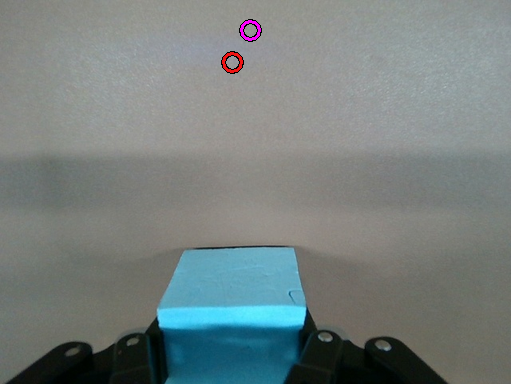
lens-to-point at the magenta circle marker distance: 15.7cm
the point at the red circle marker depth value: 16.0cm
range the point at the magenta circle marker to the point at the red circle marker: 1.8cm
